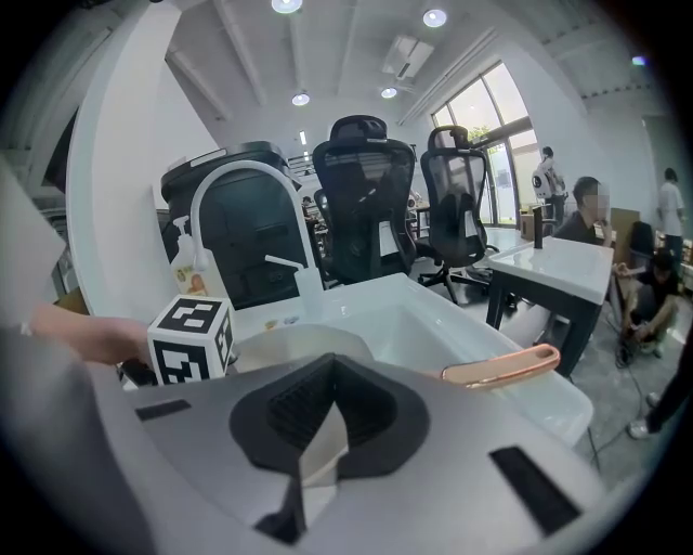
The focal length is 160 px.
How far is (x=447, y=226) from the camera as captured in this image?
881mm

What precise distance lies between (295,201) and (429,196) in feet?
2.890

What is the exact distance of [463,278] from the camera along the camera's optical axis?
47.11 inches

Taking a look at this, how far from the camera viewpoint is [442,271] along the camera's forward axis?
1162 mm

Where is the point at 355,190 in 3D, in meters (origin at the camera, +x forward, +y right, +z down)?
(0.656, 0.071, -0.371)

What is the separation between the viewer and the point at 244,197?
48.4cm

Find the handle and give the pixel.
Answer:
(500, 370)

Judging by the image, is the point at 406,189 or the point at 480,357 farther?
the point at 406,189

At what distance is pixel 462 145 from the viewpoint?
655mm

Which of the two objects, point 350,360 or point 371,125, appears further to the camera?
point 371,125

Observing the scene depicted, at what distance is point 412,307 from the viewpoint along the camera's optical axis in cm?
32.5

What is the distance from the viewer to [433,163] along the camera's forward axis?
71.5 centimetres

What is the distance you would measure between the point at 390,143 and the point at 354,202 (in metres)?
0.313

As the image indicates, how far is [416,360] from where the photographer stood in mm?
269

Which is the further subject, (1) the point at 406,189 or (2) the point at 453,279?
(2) the point at 453,279

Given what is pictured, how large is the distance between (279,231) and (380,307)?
1.403 feet

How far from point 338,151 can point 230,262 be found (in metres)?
0.593

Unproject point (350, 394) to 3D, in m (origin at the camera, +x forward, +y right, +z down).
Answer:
(0.085, 0.007, 0.070)
